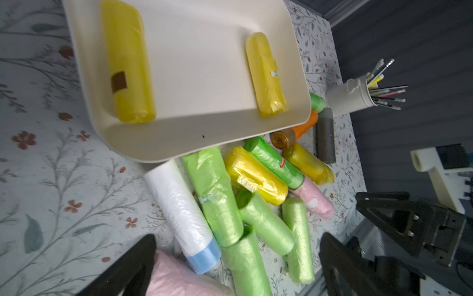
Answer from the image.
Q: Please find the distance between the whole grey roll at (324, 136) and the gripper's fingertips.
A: 439 millimeters.
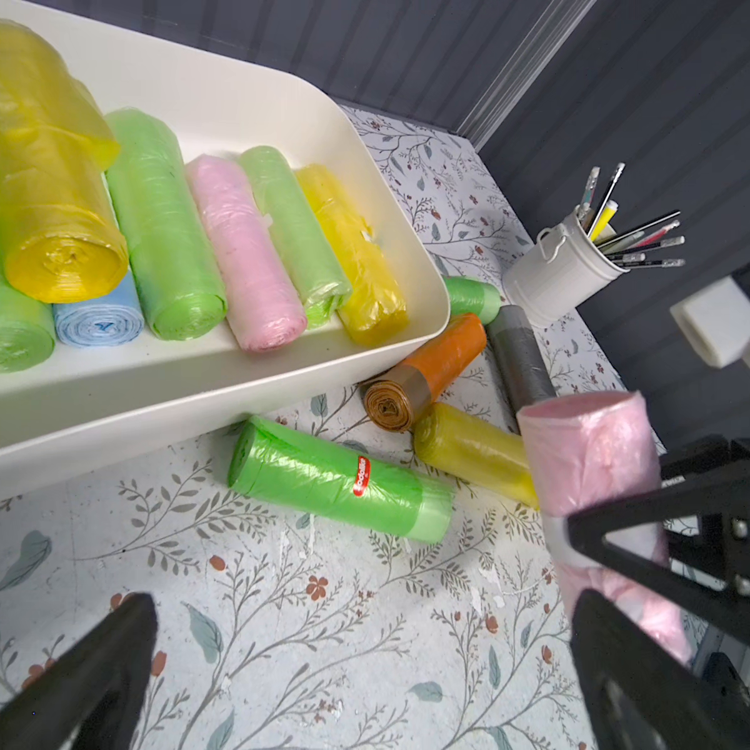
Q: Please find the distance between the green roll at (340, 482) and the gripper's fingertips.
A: 159 millimeters.
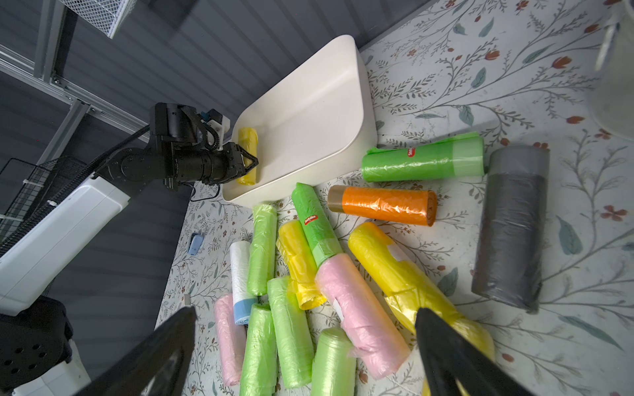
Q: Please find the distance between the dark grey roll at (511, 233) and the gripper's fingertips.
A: 223 millimeters.
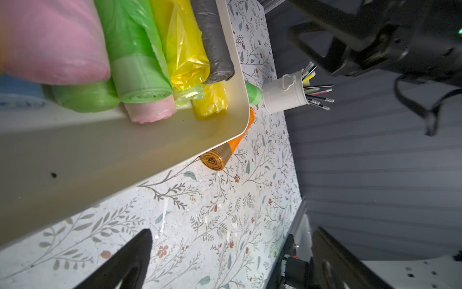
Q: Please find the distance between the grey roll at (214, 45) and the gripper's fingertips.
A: 192 millimeters.
